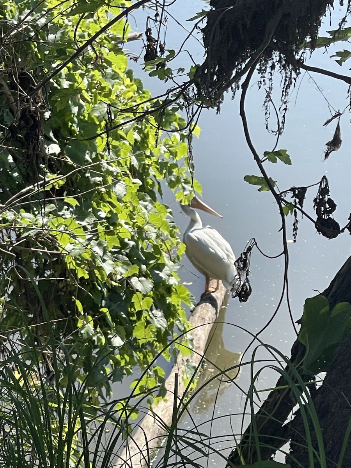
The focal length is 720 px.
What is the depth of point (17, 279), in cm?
306.0
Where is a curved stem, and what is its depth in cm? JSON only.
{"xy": [272, 190], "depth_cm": 240.1}
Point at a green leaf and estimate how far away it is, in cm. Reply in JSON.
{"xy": [259, 182], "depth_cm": 248.6}
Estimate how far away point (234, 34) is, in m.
2.34
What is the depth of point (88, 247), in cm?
293.9
